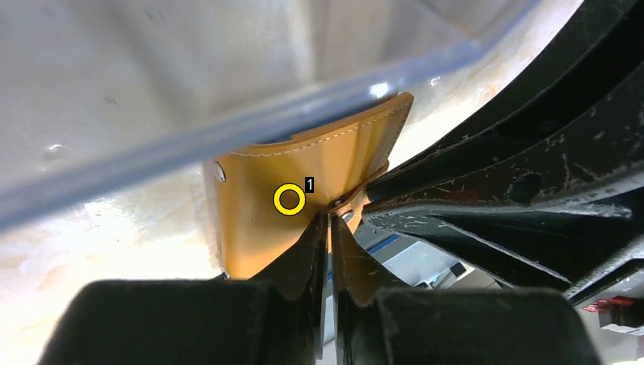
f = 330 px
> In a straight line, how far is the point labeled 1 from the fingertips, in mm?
32 mm in a straight line.
